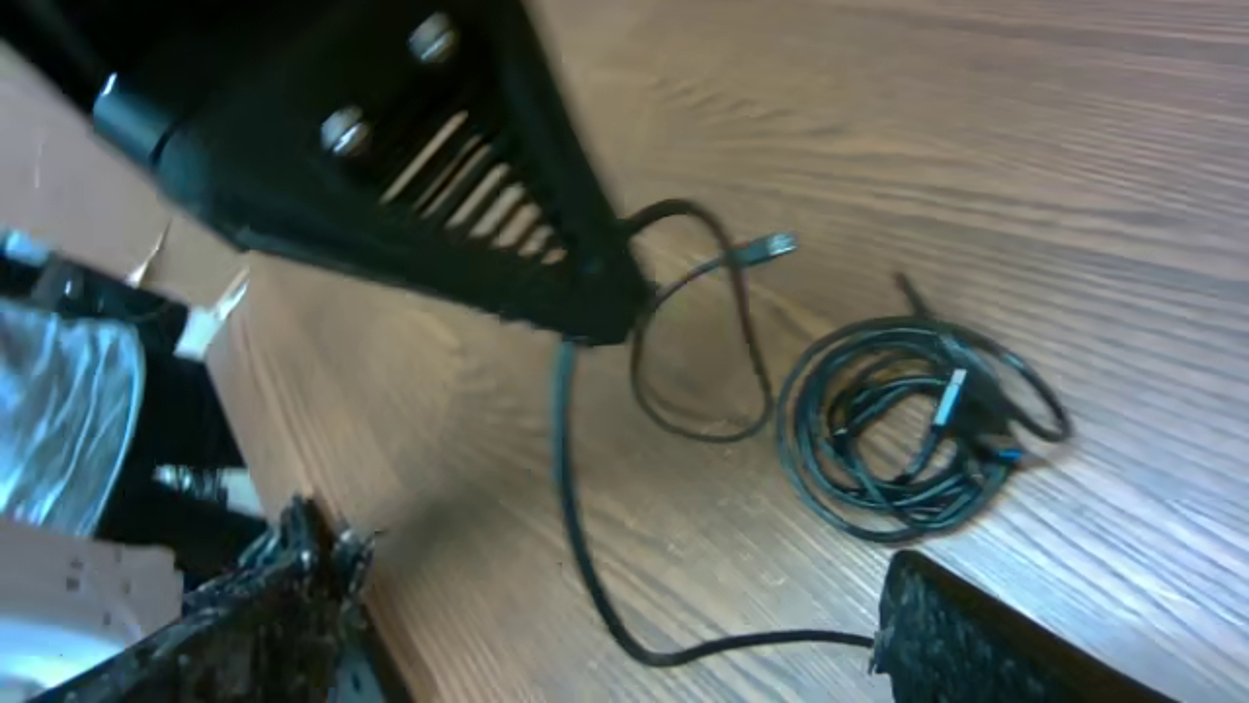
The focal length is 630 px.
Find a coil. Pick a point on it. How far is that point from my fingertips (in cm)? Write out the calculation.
Where the fingertips would meet: pixel (617, 580), depth ≈ 9.5 cm
Coil: pixel (916, 430), depth ≈ 32.1 cm
Ahead = object depth − fingertip depth = 32.1 − 9.5 = 22.6 cm
Right of the fingertips ≈ 15.2 cm
Down from the fingertips ≈ 0.7 cm
Distance = √(ahead² + right² + down²) = √(22.6² + 15.2² + 0.7²) = 27.2 cm
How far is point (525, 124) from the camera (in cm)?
11.3
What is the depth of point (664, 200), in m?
0.48
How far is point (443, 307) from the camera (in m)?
0.59
